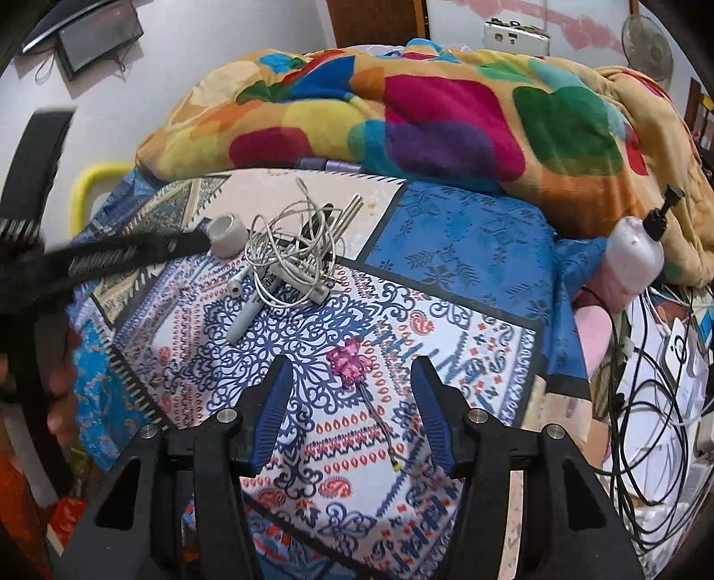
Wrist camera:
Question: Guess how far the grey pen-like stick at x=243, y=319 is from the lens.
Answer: About 17.9 centimeters

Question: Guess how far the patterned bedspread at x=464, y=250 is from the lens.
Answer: About 18.5 centimeters

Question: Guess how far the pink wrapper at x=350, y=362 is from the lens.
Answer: About 15.5 centimeters

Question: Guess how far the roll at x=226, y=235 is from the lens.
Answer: About 21.0 centimeters

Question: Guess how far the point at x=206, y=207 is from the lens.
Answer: About 28.1 centimeters

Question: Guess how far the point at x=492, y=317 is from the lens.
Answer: About 15.5 centimeters

